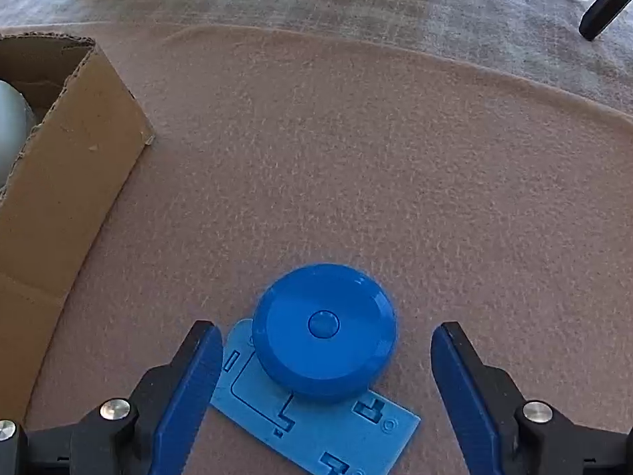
> I'm wondering whether the blue disc seen at (324, 325) is less wide than 1 in.
Options: No | Yes
No
